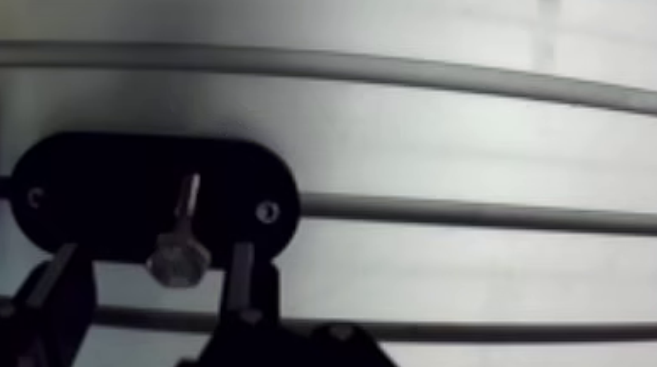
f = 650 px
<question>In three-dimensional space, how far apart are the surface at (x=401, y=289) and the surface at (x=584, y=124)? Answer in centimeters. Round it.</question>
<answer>9 cm</answer>
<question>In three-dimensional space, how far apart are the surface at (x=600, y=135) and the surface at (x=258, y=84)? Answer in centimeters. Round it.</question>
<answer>13 cm</answer>
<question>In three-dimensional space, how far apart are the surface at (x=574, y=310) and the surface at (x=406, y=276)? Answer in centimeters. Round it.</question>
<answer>8 cm</answer>
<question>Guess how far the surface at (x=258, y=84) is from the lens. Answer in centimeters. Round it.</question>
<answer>22 cm</answer>
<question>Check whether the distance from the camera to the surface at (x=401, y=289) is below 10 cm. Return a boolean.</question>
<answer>false</answer>
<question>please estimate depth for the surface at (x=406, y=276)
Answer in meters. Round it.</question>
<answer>0.25 m</answer>
